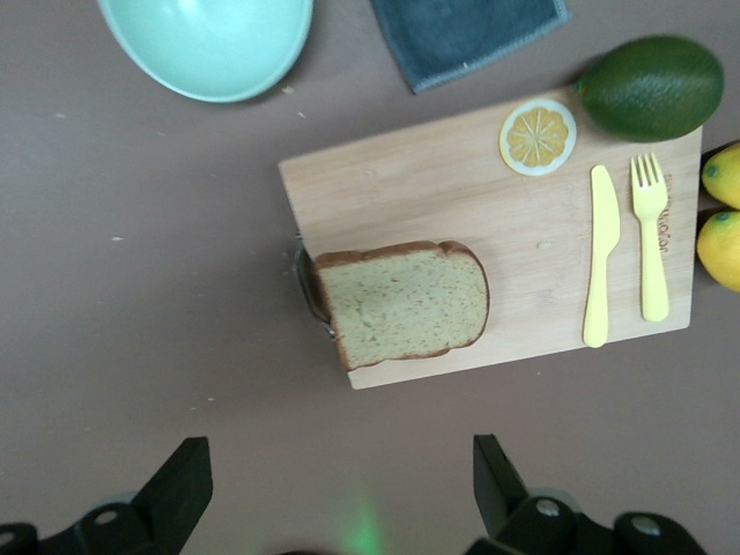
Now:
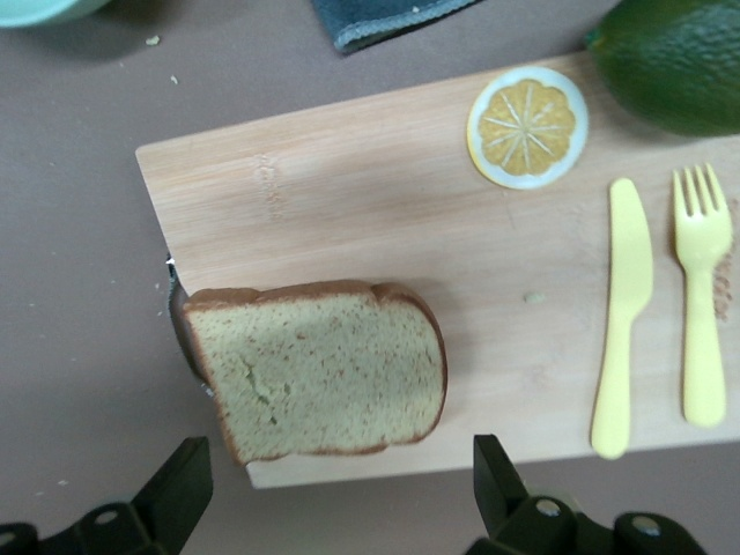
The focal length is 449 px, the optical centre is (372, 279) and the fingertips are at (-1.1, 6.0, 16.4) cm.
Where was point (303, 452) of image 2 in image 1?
[393, 358]
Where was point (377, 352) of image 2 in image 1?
[444, 286]
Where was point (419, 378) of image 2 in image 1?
[471, 302]
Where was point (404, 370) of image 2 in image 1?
[461, 297]
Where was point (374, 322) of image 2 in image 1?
[442, 267]
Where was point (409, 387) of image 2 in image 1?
[465, 309]
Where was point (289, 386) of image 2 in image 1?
[385, 314]
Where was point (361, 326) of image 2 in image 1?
[434, 270]
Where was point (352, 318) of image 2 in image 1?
[428, 265]
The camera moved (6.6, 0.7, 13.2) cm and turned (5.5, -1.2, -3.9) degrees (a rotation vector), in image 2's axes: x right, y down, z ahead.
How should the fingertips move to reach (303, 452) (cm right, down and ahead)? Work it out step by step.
Match in image 1: (393, 358)
Lens distortion: small
Corrected for the turn = (393, 358) rotated by (-5.5, 1.2, 3.9) degrees = (396, 405)
Disparity in x = 396 − 303 = 93 px
Pixels from centre = 396 − 372 = 24 px
Depth = (focal length × move right − pixels from centre × move ahead) / disparity = (449 × 6.6 − 24 × 13.2) / 93 = (2963.4 − 316.8) / 93 = 2646.6 / 93 = 28.5 cm
Right of the camera = (x − centre x) × depth / focal length = (303 − 372) × 28.5 / 449 = -4.4 cm
Down from the camera = (y − centre y) × depth / focal length = (452 − 279) × 28.5 / 449 = 11.0 cm
From the fingertips = (right, down, depth) − fingertips = (-4.4, 11.0, 28.5) − (-1.1, 6.0, 16.4) = (-3.3, 5.0, 12.1) cm
Between the fingers? no
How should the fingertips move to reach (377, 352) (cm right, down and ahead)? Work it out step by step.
Match in image 1: (444, 286)
Lens distortion: small
Corrected for the turn = (444, 286) rotated by (-5.5, 1.2, 3.9) degrees = (452, 335)
Disparity in x = 452 − 377 = 75 px
Pixels from centre = 452 − 372 = 80 px
Depth = (focal length × move right − pixels from centre × move ahead) / disparity = (449 × 6.6 − 80 × 13.2) / 75 = (2963.4 − 1056) / 75 = 1907.4 / 75 = 25.4 cm
Right of the camera = (x − centre x) × depth / focal length = (377 − 372) × 25.4 / 449 = 0.3 cm
Down from the camera = (y − centre y) × depth / focal length = (352 − 279) × 25.4 / 449 = 4.1 cm
From the fingertips = (right, down, depth) − fingertips = (0.3, 4.1, 25.4) − (-1.1, 6.0, 16.4) = (1.4, -1.9, 9.0) cm
Between the fingers? no
